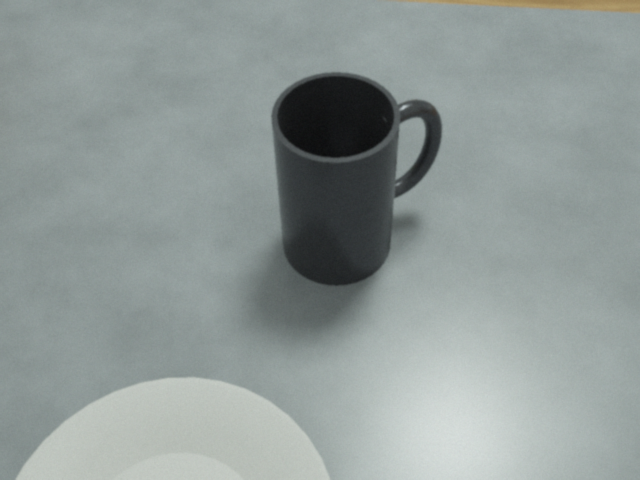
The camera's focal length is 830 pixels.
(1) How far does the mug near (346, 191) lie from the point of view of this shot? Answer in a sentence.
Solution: It's roughly 16.6 inches from the lens.
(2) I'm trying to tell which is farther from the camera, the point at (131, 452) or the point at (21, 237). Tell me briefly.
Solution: the point at (21, 237)
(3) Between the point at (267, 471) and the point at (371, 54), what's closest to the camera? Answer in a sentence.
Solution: The point at (267, 471) sits closer.
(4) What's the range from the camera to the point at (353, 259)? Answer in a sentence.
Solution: The point at (353, 259) sits about 18.5 inches away.
